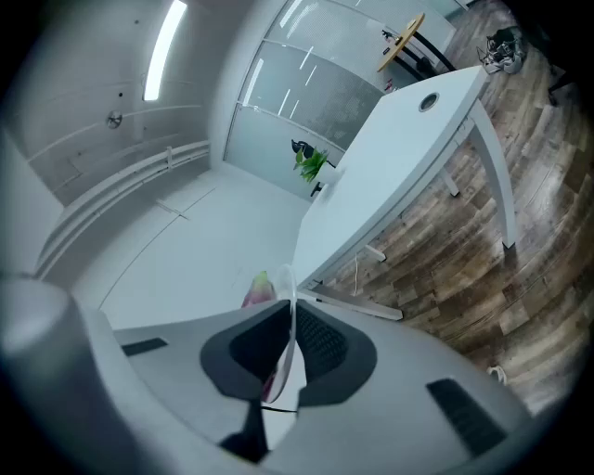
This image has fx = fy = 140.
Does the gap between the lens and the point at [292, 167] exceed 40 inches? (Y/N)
Y.
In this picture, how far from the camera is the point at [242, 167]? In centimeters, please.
243.3 centimeters.
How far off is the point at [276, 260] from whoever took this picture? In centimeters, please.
178.0 centimeters.
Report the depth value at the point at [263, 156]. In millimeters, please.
2248 millimeters.
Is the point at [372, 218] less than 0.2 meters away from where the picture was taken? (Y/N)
N.
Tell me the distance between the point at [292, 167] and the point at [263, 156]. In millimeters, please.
562 millimeters.
